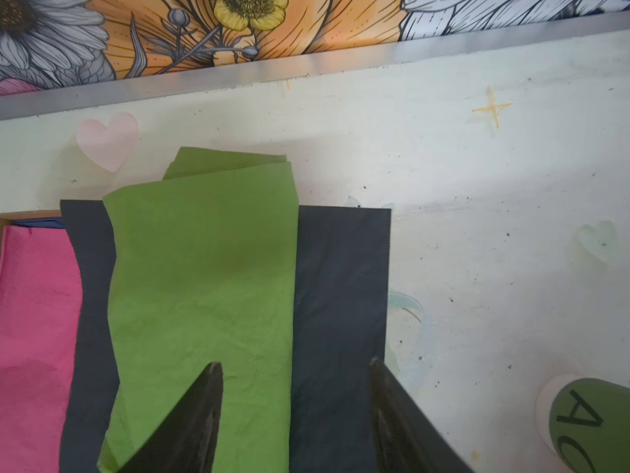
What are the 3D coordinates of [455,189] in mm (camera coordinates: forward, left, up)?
(236, -120, 38)

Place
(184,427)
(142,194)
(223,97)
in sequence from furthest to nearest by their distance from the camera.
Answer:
(223,97), (142,194), (184,427)

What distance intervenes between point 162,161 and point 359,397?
0.221 m

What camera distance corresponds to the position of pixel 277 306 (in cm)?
15.2

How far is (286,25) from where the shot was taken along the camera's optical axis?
220 mm

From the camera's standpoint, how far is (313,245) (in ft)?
0.495

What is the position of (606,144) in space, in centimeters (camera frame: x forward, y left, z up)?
(25.1, -25.7, 7.7)

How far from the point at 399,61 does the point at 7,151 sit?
13.91 inches

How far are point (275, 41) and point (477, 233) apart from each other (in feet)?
0.780

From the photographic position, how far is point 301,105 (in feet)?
0.755

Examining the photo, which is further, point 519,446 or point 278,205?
point 519,446

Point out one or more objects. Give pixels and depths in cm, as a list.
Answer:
- pink napkin (30, 327): 15.9 cm
- green napkin (206, 266): 15.3 cm
- dark napkin (340, 287): 15.3 cm

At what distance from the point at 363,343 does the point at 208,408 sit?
10.2cm

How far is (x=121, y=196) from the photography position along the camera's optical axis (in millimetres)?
145

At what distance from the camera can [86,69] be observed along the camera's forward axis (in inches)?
8.69

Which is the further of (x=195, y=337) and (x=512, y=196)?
(x=512, y=196)

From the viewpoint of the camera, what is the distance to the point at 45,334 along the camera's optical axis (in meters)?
0.162

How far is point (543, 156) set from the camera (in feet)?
0.805
